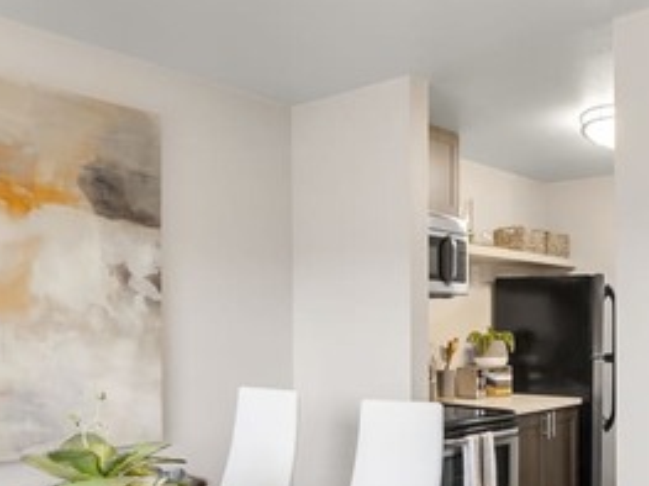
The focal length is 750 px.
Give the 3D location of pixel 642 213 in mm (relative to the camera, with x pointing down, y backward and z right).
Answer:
(-96, -2380, 1051)

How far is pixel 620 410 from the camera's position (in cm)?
237

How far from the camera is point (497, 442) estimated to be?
345cm

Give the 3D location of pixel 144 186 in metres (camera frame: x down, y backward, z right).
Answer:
(-0.21, -3.05, -0.68)

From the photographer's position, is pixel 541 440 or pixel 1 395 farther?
pixel 541 440

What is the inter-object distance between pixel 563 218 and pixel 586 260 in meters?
0.36

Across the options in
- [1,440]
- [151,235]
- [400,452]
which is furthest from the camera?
[151,235]

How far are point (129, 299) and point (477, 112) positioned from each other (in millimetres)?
1885

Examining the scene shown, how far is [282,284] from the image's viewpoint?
3.60m

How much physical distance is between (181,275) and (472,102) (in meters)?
1.56

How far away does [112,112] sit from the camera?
3.00 m

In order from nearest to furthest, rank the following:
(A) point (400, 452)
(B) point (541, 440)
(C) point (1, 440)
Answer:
(A) point (400, 452) < (C) point (1, 440) < (B) point (541, 440)

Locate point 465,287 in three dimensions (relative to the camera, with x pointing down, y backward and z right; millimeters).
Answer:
(234, -3780, 731)

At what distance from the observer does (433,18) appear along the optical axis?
264 centimetres

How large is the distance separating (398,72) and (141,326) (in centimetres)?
147

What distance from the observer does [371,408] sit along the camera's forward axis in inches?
91.3

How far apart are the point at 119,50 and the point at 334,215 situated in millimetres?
1105

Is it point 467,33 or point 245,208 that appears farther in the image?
point 245,208

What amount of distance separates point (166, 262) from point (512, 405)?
199cm

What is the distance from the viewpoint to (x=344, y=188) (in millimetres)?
3466

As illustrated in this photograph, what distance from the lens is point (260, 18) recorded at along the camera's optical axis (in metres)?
2.72

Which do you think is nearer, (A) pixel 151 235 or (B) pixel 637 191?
(B) pixel 637 191

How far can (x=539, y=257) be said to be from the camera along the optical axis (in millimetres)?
4761
